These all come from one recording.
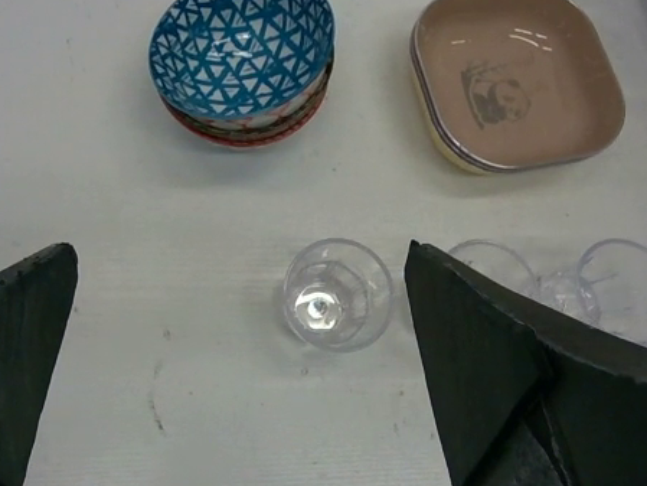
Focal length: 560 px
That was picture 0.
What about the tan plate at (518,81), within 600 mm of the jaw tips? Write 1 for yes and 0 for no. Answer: 1
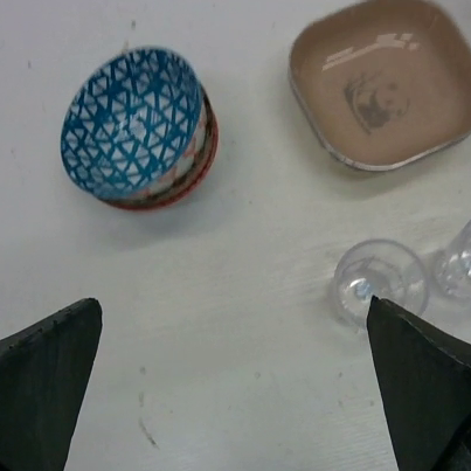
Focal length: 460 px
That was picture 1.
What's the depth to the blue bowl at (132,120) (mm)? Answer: The camera is 373 mm from the blue bowl at (132,120).
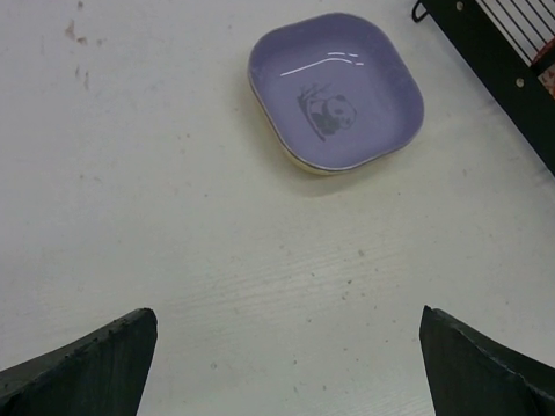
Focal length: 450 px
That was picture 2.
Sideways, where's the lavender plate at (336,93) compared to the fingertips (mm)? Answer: Roughly 37 mm right for the lavender plate at (336,93).
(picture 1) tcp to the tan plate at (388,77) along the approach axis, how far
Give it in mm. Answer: Looks like 303 mm.
